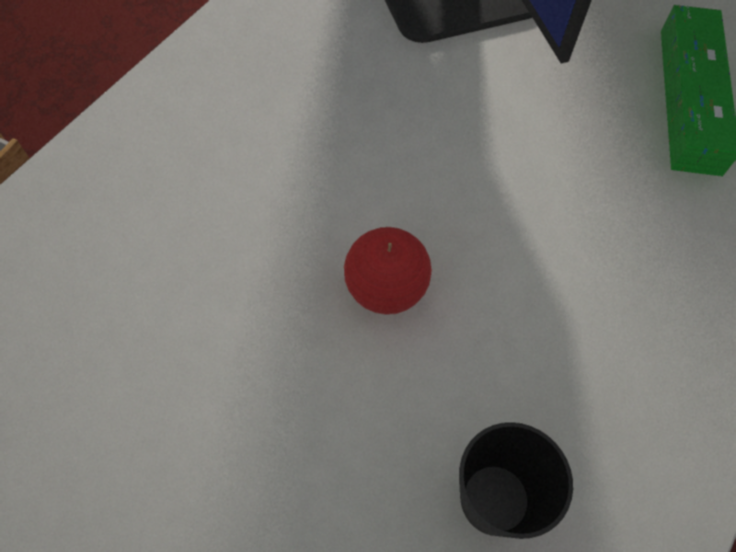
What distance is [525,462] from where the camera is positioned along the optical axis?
1.689 ft

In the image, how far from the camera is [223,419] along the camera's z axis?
1.833 ft

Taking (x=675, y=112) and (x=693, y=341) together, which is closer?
(x=693, y=341)

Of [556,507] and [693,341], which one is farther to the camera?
[693,341]

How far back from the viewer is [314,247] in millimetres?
634

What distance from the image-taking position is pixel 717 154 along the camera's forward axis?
0.652 meters

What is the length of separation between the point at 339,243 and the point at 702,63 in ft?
1.344

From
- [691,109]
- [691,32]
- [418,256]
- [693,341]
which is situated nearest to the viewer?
[418,256]

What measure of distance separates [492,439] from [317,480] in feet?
0.463

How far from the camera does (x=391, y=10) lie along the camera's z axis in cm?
76.8

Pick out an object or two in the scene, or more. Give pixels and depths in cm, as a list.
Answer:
- box (698, 91): 68.1 cm

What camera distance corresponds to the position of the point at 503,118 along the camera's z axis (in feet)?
2.326

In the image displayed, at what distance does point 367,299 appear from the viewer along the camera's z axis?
56.3cm

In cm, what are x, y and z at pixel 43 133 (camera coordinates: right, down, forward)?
(-76.9, -33.7, 164.8)

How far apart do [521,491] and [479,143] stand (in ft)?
1.108

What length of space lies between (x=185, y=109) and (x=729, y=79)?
0.544 metres

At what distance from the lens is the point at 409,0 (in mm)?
772

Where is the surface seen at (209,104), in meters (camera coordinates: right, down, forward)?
(-0.162, -0.175, 0.711)
